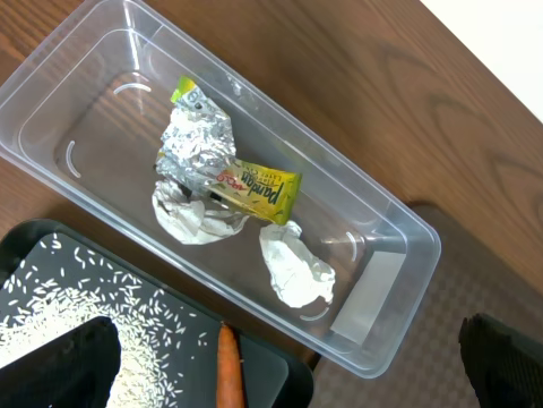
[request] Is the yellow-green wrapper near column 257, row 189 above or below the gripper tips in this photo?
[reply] Above
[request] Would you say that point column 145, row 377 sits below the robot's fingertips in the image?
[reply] Yes
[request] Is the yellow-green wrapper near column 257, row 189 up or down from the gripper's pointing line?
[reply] Down
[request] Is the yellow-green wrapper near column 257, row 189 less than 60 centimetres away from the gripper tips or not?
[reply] Yes
